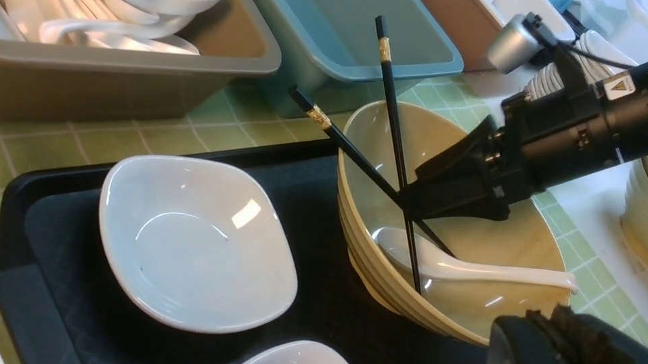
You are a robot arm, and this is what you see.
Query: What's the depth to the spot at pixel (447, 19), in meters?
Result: Roughly 0.828 m.
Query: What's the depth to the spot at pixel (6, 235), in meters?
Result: Roughly 0.322 m.
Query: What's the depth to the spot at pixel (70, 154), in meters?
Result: Roughly 0.403 m.
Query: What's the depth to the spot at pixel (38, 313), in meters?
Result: Roughly 0.296 m.
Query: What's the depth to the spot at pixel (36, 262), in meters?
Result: Roughly 0.332 m.
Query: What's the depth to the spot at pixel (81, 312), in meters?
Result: Roughly 0.337 m.
